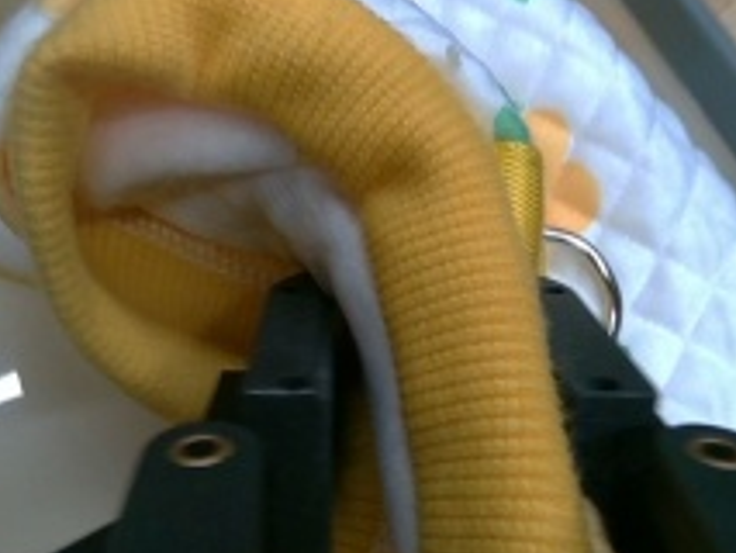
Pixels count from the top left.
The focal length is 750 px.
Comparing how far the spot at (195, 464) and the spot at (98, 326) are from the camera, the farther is the spot at (98, 326).
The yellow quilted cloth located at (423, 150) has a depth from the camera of 77 mm.
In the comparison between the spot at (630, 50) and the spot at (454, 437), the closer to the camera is the spot at (454, 437).
